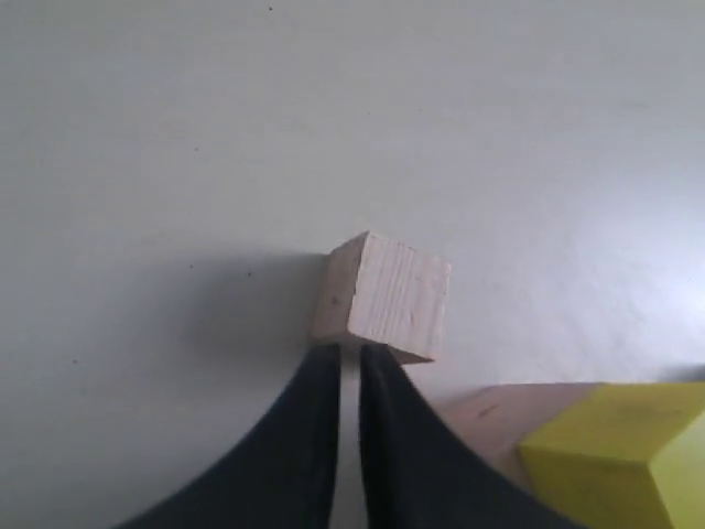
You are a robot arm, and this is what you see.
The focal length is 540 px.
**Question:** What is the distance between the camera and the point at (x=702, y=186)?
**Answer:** I'd estimate 470 mm.

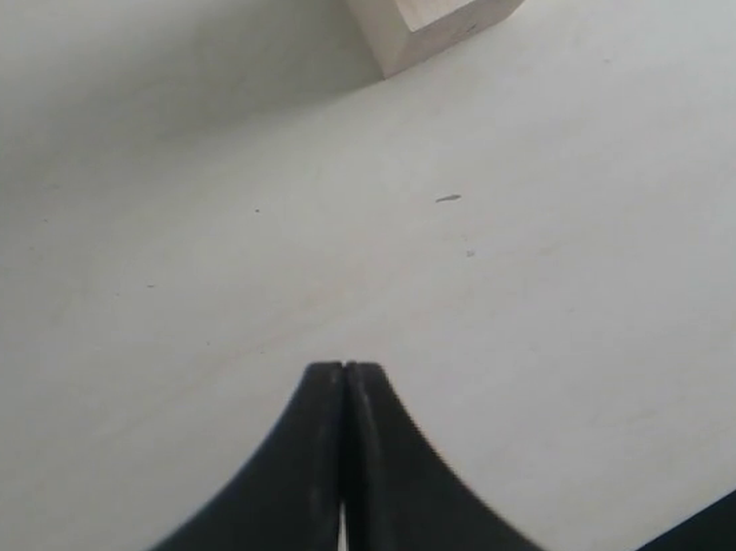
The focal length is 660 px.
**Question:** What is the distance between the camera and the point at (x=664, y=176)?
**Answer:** I'd estimate 368 mm.

